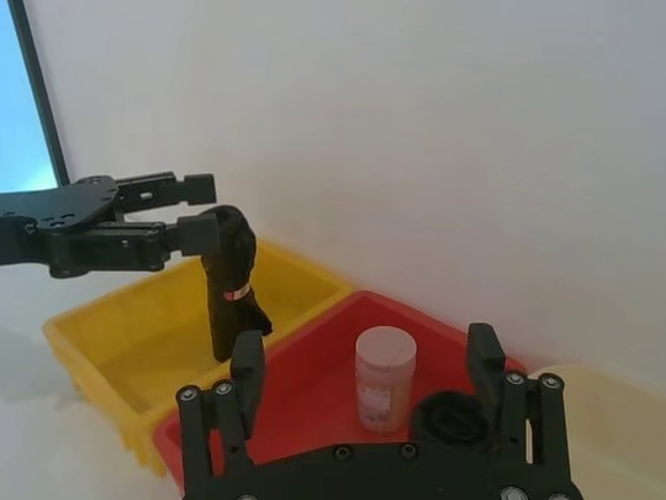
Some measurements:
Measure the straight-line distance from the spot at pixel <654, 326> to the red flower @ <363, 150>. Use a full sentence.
This photo doesn't show any red flower.

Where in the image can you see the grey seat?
I can't answer that: there isn't a grey seat in the photo.

